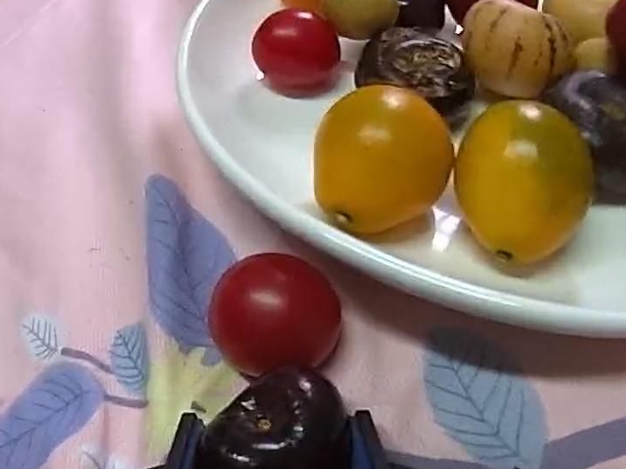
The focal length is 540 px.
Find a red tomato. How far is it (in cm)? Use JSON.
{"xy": [276, 313], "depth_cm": 12.3}
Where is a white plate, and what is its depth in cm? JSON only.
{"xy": [457, 299], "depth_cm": 10.6}
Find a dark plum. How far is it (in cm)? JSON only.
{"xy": [271, 452], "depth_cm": 10.3}
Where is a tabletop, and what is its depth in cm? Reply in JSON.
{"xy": [6, 178], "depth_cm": 20.8}
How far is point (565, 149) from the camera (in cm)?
11.5
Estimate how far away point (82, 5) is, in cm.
29.7
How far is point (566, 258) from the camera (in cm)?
13.6
